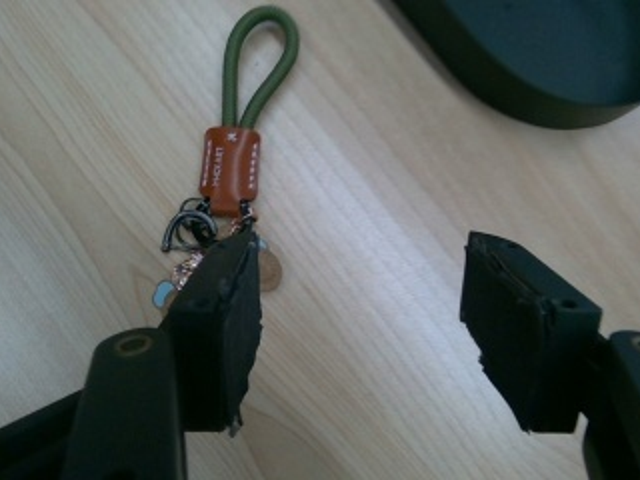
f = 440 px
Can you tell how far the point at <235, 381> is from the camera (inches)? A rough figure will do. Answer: approximately 3 inches
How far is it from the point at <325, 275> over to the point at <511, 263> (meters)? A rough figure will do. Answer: approximately 0.13 meters
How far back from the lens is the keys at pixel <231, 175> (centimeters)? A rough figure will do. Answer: approximately 19 centimeters
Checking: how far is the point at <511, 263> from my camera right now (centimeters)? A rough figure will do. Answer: approximately 8 centimeters
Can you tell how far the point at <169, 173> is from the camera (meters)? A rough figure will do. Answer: approximately 0.20 meters
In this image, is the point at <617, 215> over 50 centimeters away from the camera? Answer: nope
